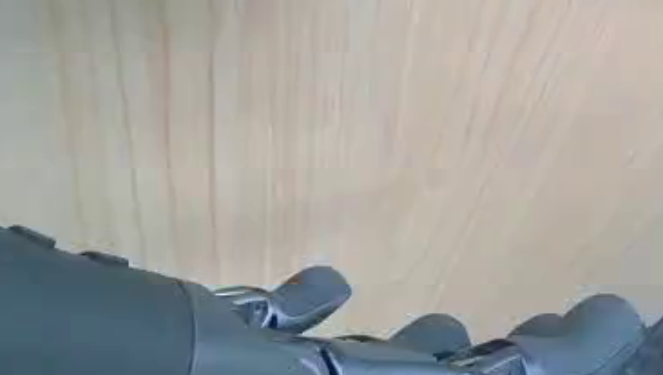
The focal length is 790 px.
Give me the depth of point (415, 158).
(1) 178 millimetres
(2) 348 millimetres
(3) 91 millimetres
(2)
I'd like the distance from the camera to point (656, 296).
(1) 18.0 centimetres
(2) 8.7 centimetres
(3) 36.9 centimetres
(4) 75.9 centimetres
(4)
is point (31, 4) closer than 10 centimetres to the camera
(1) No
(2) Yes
(1)
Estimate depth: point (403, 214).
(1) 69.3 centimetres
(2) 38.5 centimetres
(2)
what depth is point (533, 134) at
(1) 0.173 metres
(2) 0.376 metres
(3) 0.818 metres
(2)
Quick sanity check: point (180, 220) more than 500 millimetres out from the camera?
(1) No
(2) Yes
(1)
